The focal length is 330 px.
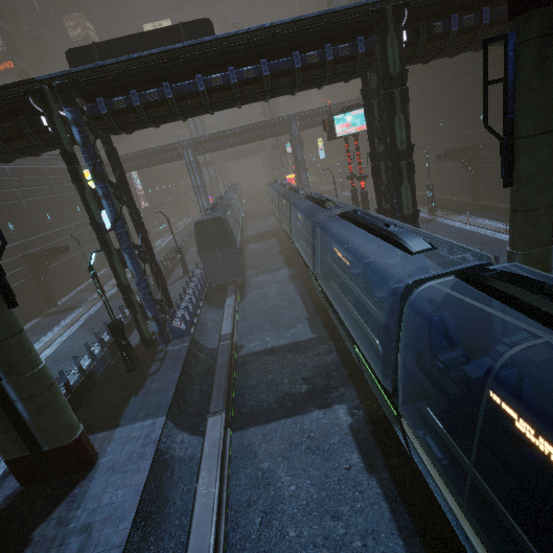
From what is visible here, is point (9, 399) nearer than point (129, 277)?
Yes

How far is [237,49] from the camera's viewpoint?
524 inches

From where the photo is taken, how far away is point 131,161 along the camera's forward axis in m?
41.8

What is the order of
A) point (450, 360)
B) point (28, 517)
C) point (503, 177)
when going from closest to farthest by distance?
point (450, 360), point (503, 177), point (28, 517)

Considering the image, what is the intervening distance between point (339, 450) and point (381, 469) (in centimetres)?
137

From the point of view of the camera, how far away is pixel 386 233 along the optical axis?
28.2 ft

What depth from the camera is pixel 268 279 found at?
86.9 ft

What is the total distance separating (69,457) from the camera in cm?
988

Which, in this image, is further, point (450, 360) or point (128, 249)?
point (128, 249)

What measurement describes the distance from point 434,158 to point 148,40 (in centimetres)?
2950

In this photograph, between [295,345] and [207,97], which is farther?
[295,345]

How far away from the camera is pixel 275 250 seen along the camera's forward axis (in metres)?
34.6

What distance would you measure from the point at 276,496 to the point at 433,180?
37211mm

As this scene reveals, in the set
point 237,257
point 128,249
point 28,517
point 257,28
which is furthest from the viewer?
point 237,257

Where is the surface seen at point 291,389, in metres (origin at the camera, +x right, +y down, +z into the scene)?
(0.60, 4.54, 13.28)

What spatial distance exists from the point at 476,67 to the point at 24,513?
3704cm

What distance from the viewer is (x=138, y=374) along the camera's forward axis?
49.3 feet

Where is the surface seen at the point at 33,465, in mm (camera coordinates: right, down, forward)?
(-7134, 5586, 9869)

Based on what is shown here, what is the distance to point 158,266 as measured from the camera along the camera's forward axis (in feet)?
60.9

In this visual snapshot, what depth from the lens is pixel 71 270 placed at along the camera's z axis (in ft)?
113

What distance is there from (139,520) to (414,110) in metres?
42.5

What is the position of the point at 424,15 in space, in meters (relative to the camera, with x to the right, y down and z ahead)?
(5.98, -10.48, 13.58)

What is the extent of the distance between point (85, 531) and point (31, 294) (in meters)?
25.5
